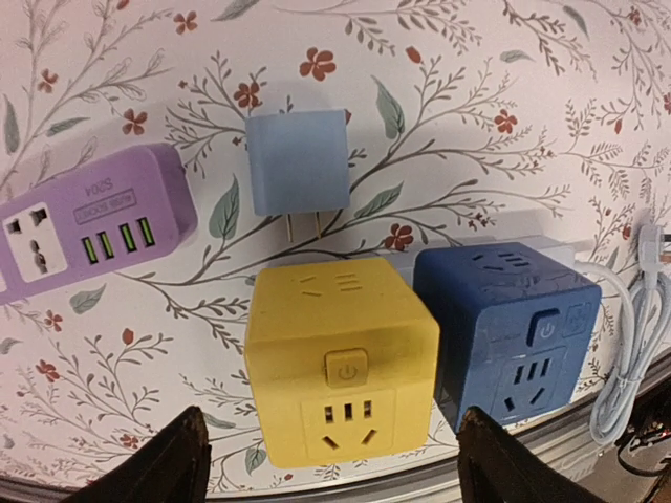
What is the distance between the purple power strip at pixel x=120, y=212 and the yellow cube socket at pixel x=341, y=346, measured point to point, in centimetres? The estimated distance from the yellow cube socket at pixel x=341, y=346 to the purple power strip at pixel x=120, y=212 is 11 cm.
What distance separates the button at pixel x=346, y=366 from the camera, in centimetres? The distance between the camera and the button at pixel x=346, y=366 comes out to 10 cm.
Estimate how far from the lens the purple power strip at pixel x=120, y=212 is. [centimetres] Along the camera's viewing axis, the purple power strip at pixel x=120, y=212 is 13 cm out.
